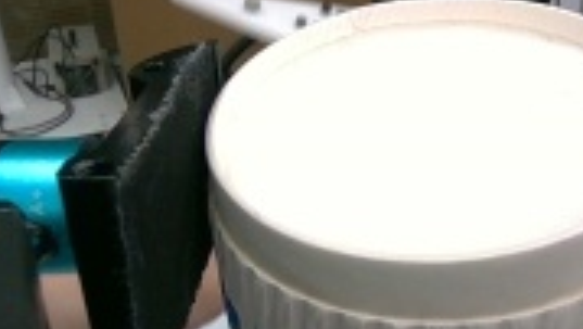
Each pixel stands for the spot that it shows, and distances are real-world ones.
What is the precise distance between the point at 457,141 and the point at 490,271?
22mm

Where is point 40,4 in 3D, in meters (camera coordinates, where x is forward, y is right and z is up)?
(2.389, -0.802, 0.521)

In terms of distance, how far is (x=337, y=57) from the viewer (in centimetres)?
10.5

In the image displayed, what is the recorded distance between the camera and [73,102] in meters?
2.248

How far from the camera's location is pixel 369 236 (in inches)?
2.97

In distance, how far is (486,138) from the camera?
86mm

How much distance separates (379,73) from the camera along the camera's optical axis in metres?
0.100

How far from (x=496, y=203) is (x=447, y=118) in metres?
0.017

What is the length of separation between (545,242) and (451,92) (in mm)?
32

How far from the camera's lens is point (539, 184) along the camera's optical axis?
0.078 metres

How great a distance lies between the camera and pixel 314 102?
96 mm

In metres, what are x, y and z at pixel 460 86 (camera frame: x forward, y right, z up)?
(0.096, 0.024, 0.011)

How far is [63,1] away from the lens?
2383 mm

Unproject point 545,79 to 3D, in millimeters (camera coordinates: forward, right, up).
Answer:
(94, 35, 12)

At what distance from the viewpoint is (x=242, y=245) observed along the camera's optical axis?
0.083m

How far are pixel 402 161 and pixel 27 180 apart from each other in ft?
0.143
